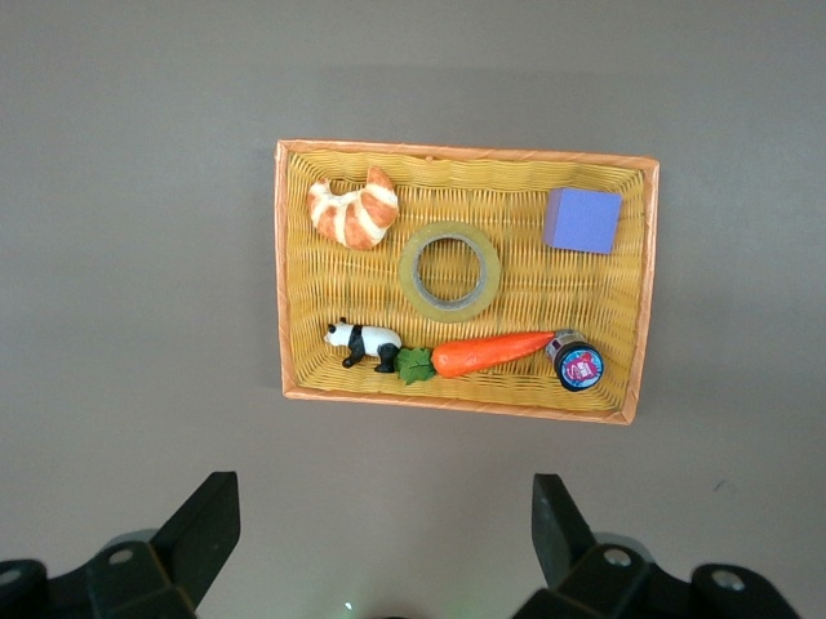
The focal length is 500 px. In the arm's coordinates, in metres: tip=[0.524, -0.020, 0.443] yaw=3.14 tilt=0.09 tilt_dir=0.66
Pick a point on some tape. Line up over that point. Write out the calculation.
Tape: at (434, 308)
Spot straight below the gripper: (434, 316)
Error right in the image ≈ 0.000 m
Error up in the image ≈ 0.010 m
Image right, in the arm's axes = (cos(yaw), sin(yaw)) = (cos(3.14), sin(3.14)) = (-1.000, 0.002)
Image up, in the arm's axes = (-sin(yaw), cos(yaw)) = (-0.002, -1.000)
Move = error right × image right + error up × image up = 0.000 × (-1.000, 0.002) + 0.010 × (-0.002, -1.000) = (0.000, -0.010) m
Target = tip + move = (0.524, -0.020) + (0.000, -0.010) = (0.524, -0.030) m
Length of the move = √(0.000² + (-0.010)²) = 0.010 m
Already lined up (within 0.02 m)? 0.010 < 0.02, so yes
